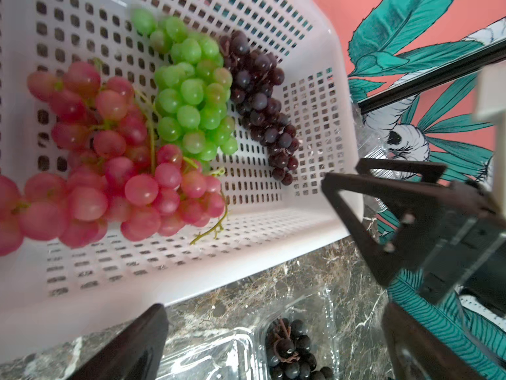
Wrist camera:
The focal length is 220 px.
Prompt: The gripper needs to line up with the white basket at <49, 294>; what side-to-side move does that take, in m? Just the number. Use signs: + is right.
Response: -0.09

